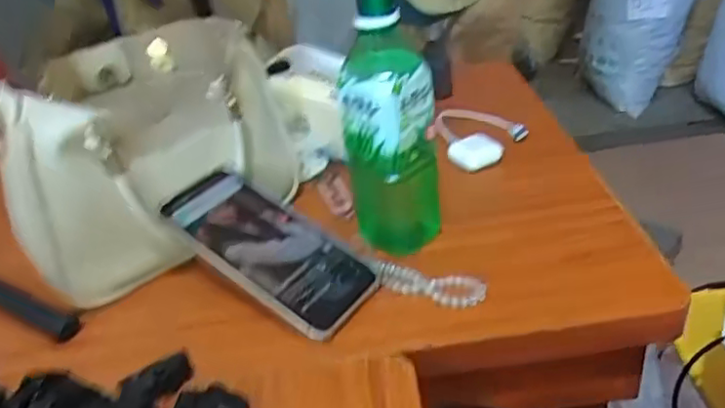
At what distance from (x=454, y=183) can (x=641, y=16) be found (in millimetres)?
1411

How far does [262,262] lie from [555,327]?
21.3 centimetres

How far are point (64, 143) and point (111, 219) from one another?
6.1cm

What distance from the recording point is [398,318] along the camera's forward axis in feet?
1.47

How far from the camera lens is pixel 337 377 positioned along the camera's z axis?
0.41 meters

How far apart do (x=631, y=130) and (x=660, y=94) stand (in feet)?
0.54

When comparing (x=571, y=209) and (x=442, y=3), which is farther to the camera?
(x=442, y=3)

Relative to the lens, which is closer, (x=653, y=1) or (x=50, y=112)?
(x=50, y=112)

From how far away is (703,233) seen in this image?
142.7 cm

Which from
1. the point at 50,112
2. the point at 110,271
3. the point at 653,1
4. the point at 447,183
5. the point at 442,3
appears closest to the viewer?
the point at 50,112

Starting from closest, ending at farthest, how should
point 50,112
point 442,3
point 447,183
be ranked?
1. point 50,112
2. point 447,183
3. point 442,3

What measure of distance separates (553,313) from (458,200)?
6.22 inches

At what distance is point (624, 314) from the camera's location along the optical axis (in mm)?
422

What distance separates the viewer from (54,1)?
175.2cm

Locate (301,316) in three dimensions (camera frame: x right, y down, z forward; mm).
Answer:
(-43, 79, 438)

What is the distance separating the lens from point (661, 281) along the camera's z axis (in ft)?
1.43

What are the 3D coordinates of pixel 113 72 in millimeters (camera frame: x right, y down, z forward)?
(-209, -110, 532)

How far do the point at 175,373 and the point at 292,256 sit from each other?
115 millimetres

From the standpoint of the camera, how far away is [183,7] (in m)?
1.23

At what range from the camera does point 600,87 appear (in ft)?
6.16

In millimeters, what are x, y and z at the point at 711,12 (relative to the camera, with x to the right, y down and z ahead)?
(1042, -572, 1850)

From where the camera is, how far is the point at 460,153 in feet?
1.99

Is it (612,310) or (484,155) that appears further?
(484,155)
